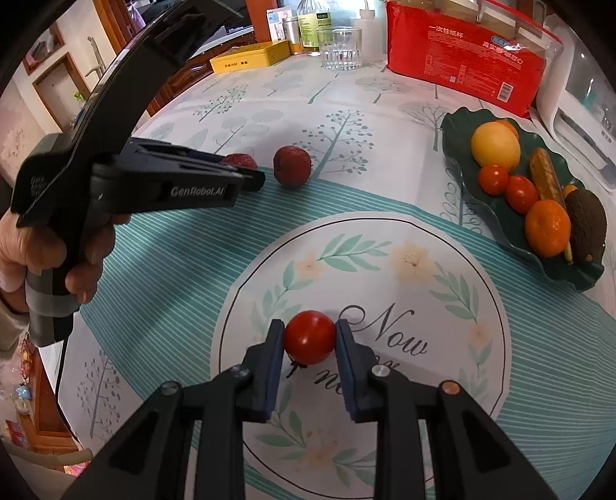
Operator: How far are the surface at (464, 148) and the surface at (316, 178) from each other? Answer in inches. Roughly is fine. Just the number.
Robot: 6
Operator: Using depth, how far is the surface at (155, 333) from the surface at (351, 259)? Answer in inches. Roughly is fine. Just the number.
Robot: 6
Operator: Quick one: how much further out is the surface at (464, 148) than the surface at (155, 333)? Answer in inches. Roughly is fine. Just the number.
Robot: 1
